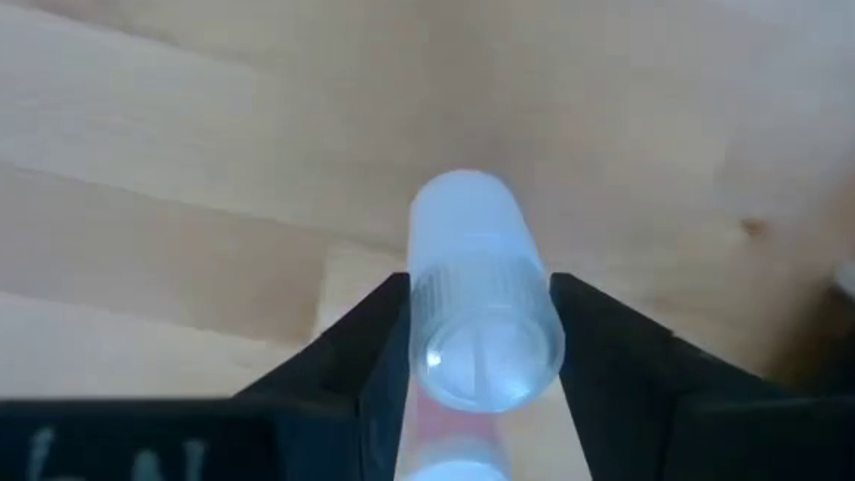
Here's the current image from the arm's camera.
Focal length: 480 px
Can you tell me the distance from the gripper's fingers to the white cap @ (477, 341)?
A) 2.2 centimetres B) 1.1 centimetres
A

